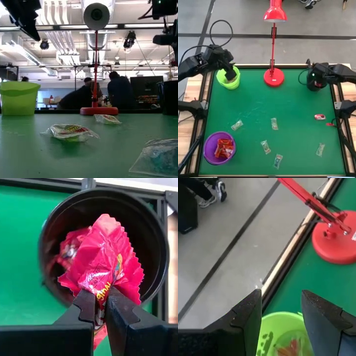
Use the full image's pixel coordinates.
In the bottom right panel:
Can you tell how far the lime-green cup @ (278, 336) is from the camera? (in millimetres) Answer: Roughly 357 mm.
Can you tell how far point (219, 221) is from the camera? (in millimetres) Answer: Roughly 2007 mm.
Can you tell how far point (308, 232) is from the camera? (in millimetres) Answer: Roughly 445 mm.
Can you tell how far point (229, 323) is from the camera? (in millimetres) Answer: Roughly 62 mm.
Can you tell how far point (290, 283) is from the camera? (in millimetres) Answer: Roughly 415 mm.
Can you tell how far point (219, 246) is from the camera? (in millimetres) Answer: Roughly 1804 mm.
